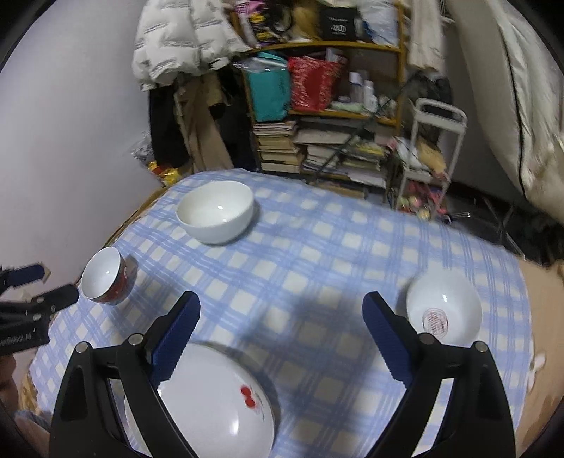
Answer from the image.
Q1. Report the depth value at the big bowl @ (215,211). Answer in cm.
A1. About 40.5 cm

Q2. The red-sided small bowl @ (106,278) vs the red-stamped bowl @ (442,310): how much deeper into the scene is the first? Answer in cm.
A2. About 9.3 cm

Q3. distance from the red-sided small bowl @ (106,278) to the cloth @ (300,254)? Answer in cm.
A3. About 37.7 cm

Q4. The cloth @ (300,254): more than 50 cm from the lens or not?
A4. Nope

Q5. Could you estimate how far the flowered bowl @ (219,398) is from the camera? Answer in cm.
A5. About 19.6 cm

